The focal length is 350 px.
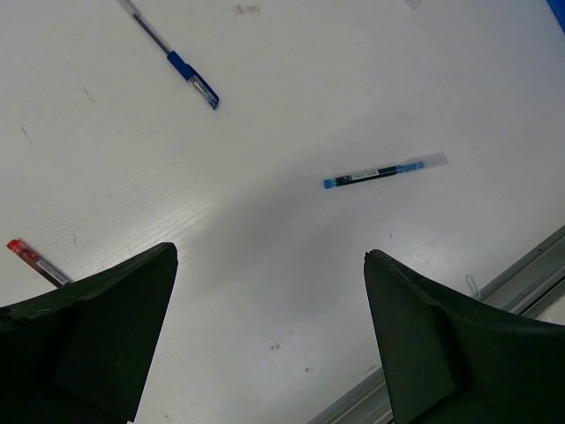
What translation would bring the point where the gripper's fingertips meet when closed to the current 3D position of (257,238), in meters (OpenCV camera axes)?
(-0.019, 0.006, 0.191)

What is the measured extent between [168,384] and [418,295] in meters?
0.30

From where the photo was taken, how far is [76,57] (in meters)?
0.32

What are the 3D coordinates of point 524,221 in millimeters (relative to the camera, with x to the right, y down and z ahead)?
(281, 7, 398)

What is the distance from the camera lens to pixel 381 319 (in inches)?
4.84

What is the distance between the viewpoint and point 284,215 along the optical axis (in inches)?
13.64

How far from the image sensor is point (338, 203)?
1.171 feet

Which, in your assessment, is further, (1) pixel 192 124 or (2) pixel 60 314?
(1) pixel 192 124

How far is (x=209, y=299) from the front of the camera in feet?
1.08

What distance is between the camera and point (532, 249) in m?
0.40

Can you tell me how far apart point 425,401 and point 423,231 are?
313mm

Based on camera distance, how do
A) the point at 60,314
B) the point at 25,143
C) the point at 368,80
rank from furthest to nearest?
the point at 368,80 > the point at 25,143 > the point at 60,314

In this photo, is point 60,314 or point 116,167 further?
point 116,167

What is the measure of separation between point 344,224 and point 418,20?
0.798 ft

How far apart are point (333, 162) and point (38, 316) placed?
31.4 cm

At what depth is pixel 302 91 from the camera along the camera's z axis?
0.35 meters

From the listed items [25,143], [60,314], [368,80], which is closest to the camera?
[60,314]

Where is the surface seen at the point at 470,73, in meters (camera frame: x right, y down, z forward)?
(0.215, -0.161, 0.391)

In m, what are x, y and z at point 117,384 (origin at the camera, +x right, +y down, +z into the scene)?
(-0.048, 0.049, 0.100)

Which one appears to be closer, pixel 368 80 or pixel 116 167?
pixel 116 167

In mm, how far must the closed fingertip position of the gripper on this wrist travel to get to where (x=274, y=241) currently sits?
194

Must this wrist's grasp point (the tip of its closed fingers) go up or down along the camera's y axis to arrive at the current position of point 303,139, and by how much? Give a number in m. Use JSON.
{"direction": "up", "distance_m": 0.094}

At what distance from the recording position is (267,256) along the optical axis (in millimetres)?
342

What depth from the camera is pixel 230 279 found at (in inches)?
13.16

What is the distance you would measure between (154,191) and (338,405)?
28.0cm

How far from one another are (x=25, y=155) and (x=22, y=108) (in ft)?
0.14

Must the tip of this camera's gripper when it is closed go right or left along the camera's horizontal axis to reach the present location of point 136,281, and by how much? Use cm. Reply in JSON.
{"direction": "left", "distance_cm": 4.1}
